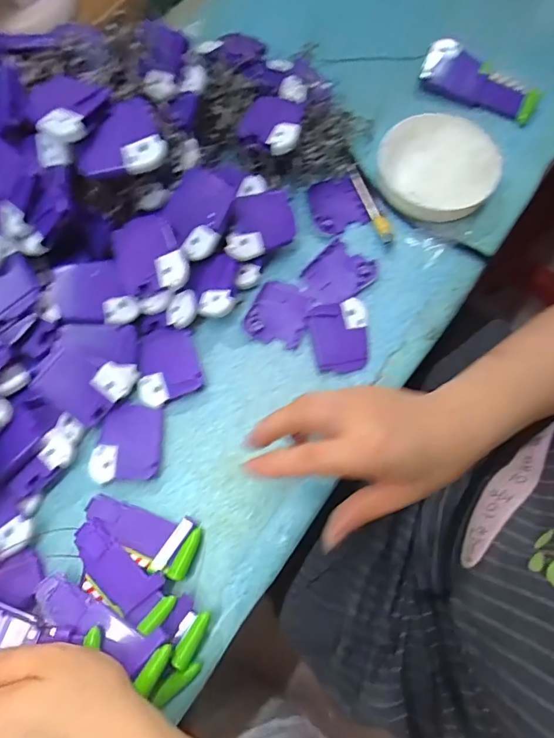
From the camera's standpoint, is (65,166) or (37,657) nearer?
(37,657)

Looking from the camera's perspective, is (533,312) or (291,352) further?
(533,312)

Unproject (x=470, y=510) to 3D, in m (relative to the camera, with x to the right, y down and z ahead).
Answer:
(0.152, 0.111, 0.359)

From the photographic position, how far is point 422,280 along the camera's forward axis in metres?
0.41

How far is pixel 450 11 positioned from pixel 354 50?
148 millimetres

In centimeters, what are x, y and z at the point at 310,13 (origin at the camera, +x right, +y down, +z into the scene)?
(4.8, -50.3, 64.9)

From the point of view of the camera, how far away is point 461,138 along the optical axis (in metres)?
0.43

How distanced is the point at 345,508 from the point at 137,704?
0.551 feet

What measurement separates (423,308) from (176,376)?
223mm

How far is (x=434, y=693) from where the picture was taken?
39.0 cm

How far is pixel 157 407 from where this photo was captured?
37.4 centimetres

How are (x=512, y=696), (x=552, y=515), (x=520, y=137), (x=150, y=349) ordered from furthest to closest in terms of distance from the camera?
(x=520, y=137), (x=150, y=349), (x=552, y=515), (x=512, y=696)

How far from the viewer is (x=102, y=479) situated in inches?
13.90

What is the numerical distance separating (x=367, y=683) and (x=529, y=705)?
17.2 centimetres

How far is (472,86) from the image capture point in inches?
18.07

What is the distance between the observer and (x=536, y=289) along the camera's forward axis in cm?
112.0

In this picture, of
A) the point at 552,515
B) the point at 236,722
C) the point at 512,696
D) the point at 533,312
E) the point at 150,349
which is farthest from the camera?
the point at 533,312

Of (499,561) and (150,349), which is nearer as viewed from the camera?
(499,561)

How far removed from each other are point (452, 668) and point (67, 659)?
0.30 metres

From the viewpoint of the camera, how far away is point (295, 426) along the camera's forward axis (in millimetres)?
290

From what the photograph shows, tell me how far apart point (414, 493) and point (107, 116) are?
0.34m

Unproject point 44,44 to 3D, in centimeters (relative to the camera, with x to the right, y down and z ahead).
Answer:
(-17.9, -25.1, 35.4)

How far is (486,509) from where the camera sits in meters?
0.34
